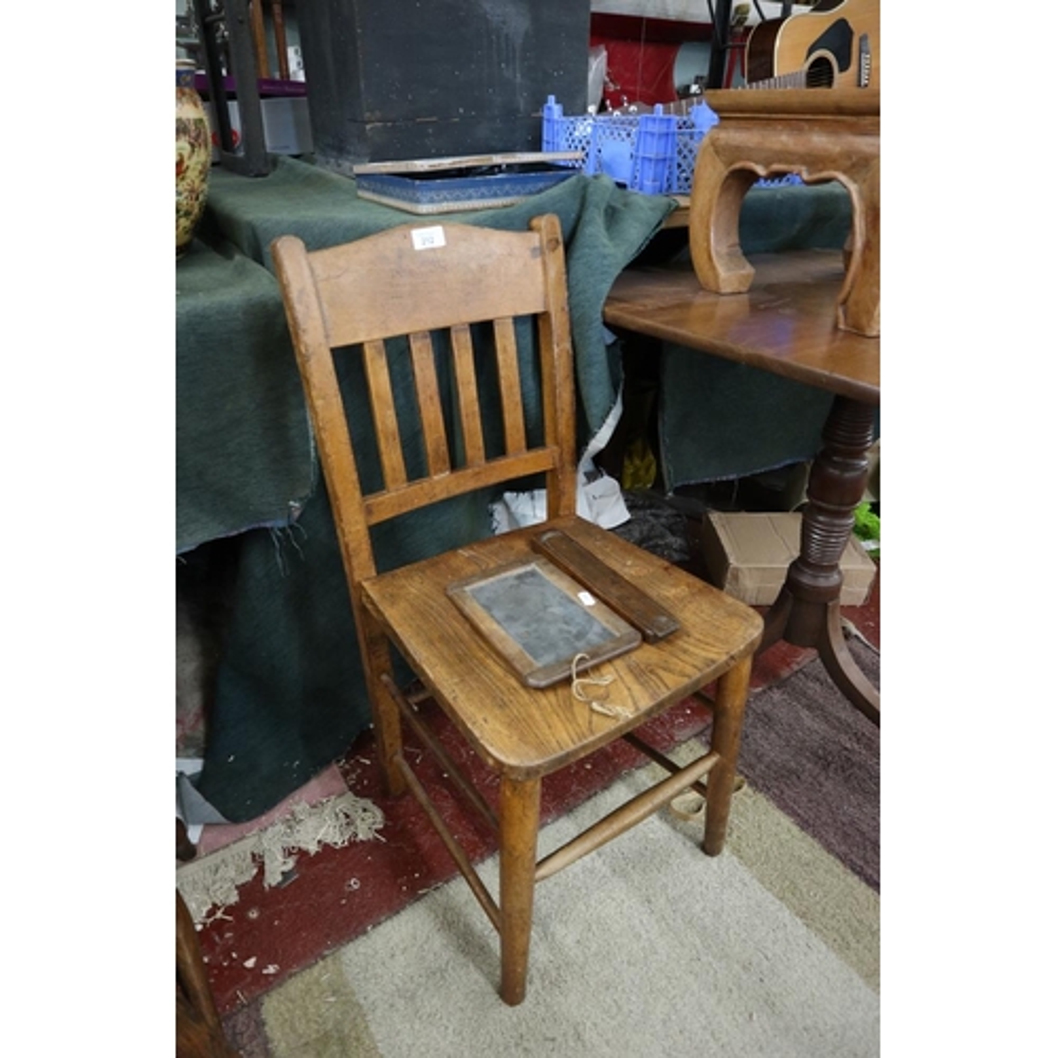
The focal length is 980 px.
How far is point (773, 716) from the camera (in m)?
1.768
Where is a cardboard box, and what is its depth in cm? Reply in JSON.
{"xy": [769, 557], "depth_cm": 203.4}
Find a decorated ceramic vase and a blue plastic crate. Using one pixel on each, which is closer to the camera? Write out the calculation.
Decorated ceramic vase: pixel (189, 155), depth ≈ 126.4 cm
Blue plastic crate: pixel (637, 147), depth ≈ 155.8 cm
Comparison: 126.4 < 155.8
Closer: decorated ceramic vase
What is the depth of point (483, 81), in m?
1.610
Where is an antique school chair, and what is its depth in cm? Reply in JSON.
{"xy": [443, 597], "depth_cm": 130.2}
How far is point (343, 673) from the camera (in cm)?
159.5
